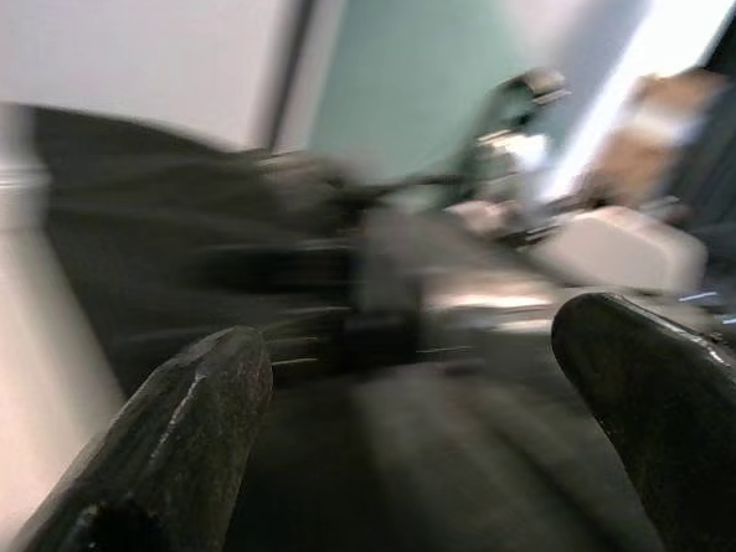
Operator: Estimate depth: the spot at <600, 351>. (in inches) Answer in a sentence.
Robot: The spot at <600, 351> has a depth from the camera of 3 in.
Operator: How far apart, point to point, are the spot at <5, 278> and the spot at <679, 454>? (in inches) Answer in a sentence.
Robot: The spot at <679, 454> lies at a distance from the spot at <5, 278> of about 13 in.
Operator: The spot at <679, 454> — depth? (in inches) Tell me briefly.
Robot: The camera depth at the spot at <679, 454> is 3 in.
Operator: Tell me the distance from the viewpoint to the spot at <174, 383>. (in inches) Answer in a sentence.
Robot: Judging by eye, the spot at <174, 383> is 3 in from the camera.
Operator: How far does the spot at <688, 422> lie from the point of view of this shot? (in inches) Answer in a sentence.
Robot: The spot at <688, 422> appears at a camera distance of 3 in.
Operator: How far from the camera would you say the spot at <5, 278> is? (in inches) Answer in a sentence.
Robot: Judging by eye, the spot at <5, 278> is 11 in from the camera.
